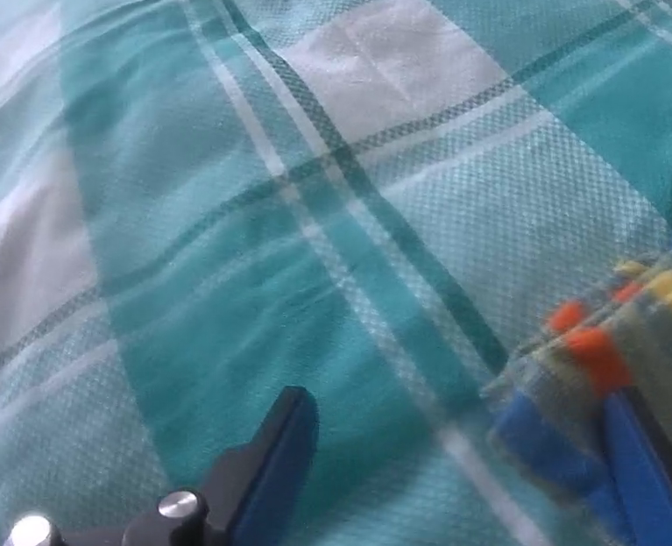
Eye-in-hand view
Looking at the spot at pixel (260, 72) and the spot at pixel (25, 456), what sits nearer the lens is the spot at pixel (25, 456).
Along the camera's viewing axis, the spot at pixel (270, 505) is 9.0 cm out.
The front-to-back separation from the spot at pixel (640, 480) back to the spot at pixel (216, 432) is 5.9 cm.
